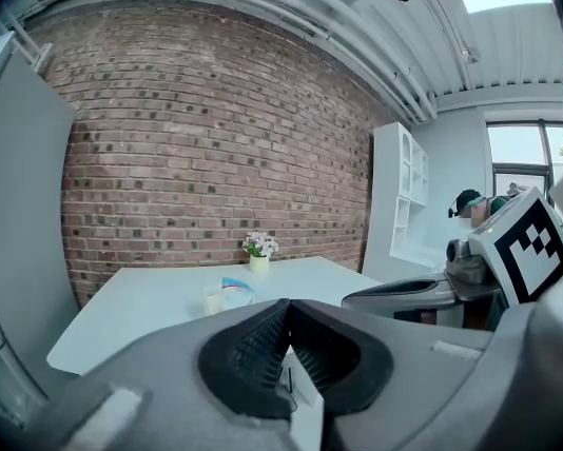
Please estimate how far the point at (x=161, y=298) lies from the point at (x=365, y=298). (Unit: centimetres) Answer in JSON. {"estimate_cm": 61.2}
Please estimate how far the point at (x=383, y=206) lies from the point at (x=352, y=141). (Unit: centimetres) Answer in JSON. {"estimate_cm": 60.5}
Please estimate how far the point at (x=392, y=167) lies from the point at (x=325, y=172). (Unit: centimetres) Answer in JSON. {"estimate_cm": 62.0}
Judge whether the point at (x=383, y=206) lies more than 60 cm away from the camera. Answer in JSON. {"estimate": true}
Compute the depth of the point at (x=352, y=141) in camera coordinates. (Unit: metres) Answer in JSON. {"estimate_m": 1.182}
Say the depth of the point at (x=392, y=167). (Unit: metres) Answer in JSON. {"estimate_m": 1.115}
